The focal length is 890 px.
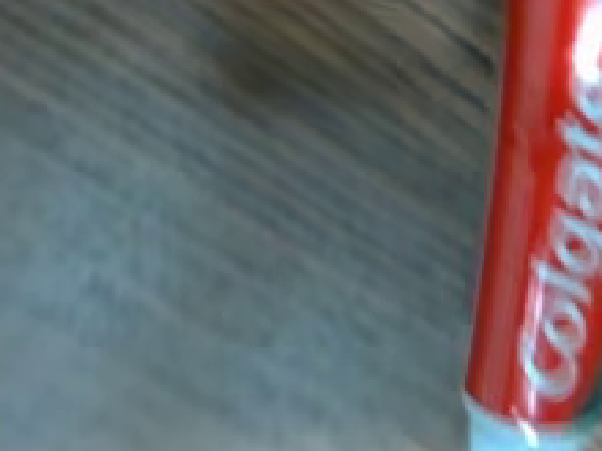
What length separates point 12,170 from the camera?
0.141m

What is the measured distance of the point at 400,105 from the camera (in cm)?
12.8

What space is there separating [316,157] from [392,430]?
0.052 meters

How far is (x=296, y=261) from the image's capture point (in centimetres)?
14.2

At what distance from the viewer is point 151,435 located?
0.162 metres

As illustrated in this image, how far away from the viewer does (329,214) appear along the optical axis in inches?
5.42

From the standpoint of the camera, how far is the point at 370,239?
13.9 centimetres

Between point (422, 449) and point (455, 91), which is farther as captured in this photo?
point (422, 449)

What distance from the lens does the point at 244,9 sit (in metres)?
0.125

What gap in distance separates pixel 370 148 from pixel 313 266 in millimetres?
22

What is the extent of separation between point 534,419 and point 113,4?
8.3cm

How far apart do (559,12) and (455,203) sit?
0.130ft

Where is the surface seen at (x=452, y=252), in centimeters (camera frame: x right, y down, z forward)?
(2.4, 0.4, 13.8)

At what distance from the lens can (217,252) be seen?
14.3cm

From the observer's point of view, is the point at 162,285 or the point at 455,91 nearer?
the point at 455,91

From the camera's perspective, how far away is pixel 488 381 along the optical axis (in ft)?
0.413

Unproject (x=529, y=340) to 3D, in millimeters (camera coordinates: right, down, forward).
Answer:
(31, 16, 120)

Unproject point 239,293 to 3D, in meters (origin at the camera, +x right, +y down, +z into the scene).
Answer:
(-0.009, 0.011, 0.146)

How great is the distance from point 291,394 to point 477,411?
36mm

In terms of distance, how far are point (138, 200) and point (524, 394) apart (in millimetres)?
65
